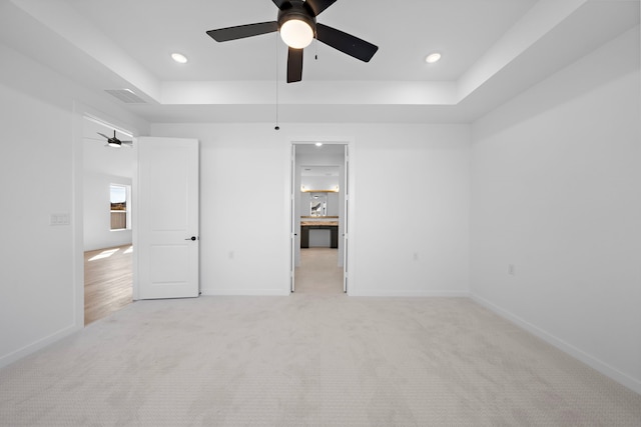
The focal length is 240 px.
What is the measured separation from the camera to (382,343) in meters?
2.20

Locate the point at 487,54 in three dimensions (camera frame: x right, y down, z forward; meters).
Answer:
(1.62, -1.55, 2.31)

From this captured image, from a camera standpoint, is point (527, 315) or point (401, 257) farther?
point (401, 257)

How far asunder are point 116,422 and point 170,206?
94.7 inches

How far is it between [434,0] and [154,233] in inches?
152

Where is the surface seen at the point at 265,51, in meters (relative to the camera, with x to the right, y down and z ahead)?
(-0.54, -1.60, 2.33)

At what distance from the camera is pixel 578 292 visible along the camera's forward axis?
2.01 metres

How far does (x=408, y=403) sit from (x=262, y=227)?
2605mm

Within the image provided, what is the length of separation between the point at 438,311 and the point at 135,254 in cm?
397

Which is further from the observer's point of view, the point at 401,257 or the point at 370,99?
the point at 401,257

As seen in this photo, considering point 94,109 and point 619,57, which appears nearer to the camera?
point 619,57

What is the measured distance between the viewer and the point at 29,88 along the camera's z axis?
6.59ft

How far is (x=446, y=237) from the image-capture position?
3432 millimetres

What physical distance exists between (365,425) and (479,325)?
1.87 m

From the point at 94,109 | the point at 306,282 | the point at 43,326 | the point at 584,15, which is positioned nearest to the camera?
the point at 584,15

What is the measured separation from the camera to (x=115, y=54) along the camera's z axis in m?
2.21

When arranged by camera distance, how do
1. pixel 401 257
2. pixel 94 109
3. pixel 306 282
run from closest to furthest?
1. pixel 94 109
2. pixel 401 257
3. pixel 306 282

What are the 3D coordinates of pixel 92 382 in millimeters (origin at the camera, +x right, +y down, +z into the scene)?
(-1618, 1202, 1681)

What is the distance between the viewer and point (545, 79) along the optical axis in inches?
89.7

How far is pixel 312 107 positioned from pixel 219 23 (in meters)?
1.23

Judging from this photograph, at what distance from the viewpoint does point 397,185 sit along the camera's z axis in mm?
3434

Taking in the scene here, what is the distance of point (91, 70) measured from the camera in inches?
85.2

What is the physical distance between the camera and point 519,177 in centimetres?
258
